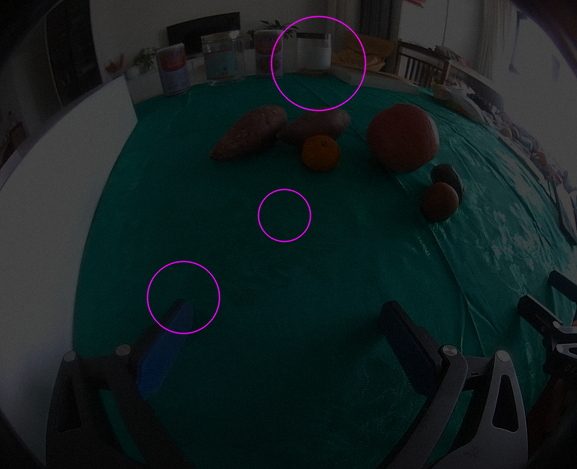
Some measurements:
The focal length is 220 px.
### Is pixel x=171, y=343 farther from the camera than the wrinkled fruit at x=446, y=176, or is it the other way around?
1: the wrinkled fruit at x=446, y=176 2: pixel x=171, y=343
1

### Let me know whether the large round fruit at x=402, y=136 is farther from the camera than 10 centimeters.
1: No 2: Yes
2

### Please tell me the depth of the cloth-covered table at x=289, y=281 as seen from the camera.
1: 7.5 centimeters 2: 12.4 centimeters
2

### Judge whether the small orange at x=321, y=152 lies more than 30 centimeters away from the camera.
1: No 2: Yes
1

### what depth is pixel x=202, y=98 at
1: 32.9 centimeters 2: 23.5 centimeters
1

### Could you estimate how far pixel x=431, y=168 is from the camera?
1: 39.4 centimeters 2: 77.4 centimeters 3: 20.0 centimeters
3

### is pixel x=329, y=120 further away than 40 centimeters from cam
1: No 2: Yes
1

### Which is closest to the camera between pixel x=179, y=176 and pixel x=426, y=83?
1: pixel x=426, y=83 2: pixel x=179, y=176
2

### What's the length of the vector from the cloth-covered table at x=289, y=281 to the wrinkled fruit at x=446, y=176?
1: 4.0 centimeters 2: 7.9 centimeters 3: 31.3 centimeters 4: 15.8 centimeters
4

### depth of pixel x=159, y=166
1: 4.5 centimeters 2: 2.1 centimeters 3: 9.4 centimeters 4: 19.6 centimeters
4

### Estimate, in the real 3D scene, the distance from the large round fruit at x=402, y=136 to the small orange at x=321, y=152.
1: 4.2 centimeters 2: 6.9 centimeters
2

